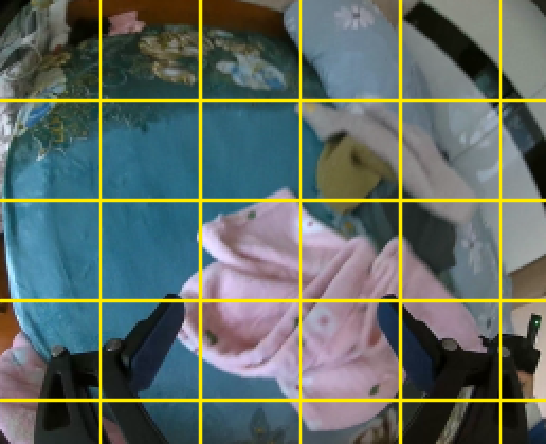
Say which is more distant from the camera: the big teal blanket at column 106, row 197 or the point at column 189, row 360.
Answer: big teal blanket at column 106, row 197
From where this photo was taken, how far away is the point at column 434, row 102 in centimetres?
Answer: 115.7
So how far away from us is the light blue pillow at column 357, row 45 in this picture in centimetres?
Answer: 54.4
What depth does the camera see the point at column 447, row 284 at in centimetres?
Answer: 46.2
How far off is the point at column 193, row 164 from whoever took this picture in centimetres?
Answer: 29.3
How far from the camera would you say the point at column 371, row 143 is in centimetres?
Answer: 37.4
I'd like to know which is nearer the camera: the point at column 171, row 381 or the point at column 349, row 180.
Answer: point at column 171, row 381
